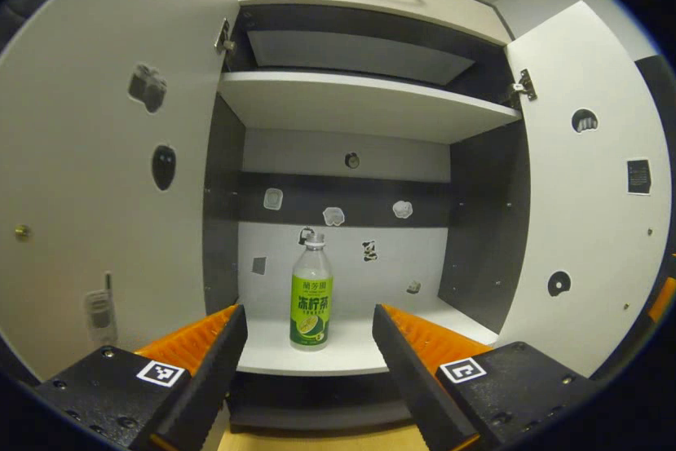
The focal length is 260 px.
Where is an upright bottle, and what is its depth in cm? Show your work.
Position in the image: (310, 302)
Edge pixels: (291, 287), (332, 290)
Span in pixels = √((332 − 291)² + (290 − 287)²) = 41 px
Physical span ≈ 5.7 cm
Depth = focal length × physical span / span in pixels = 260 × 5.7 / 41 = 36.1 cm
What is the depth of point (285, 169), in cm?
52.7
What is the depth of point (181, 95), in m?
0.20
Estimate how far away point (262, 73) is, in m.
0.30
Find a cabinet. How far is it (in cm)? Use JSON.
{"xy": [358, 104], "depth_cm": 37.5}
